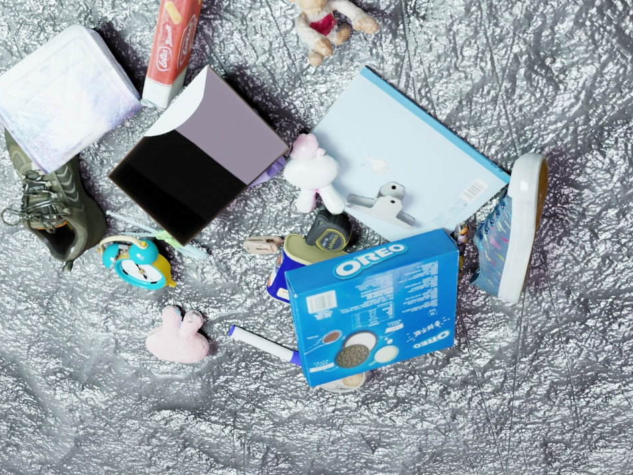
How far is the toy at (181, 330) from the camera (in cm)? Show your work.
Edges: (145, 342), (209, 342)
True size ≈ 10.9 cm
Size in the image = 209 − 145 = 64 px
Focal length ≈ 620 px
Distance from the camera = focal length × true size ÷ size in the image = 620 × 10.9 ÷ 64 = 105.6 cm
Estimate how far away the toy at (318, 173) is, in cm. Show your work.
Edges: (300, 134), (312, 211)
True size ≈ 10.4 cm
Size in the image = √((312 − 300)² + (211 − 134)²) = 78 px
Distance from the camera = focal length × true size ÷ size in the image = 620 × 10.4 ÷ 78 = 82.7 cm
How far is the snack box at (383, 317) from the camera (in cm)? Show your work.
Edges: (295, 330), (457, 284)
True size ≈ 24.6 cm
Size in the image = √((457 − 295)² + (330 − 284)²) = 168 px
Distance from the camera = focal length × true size ÷ size in the image = 620 × 24.6 ÷ 168 = 90.8 cm
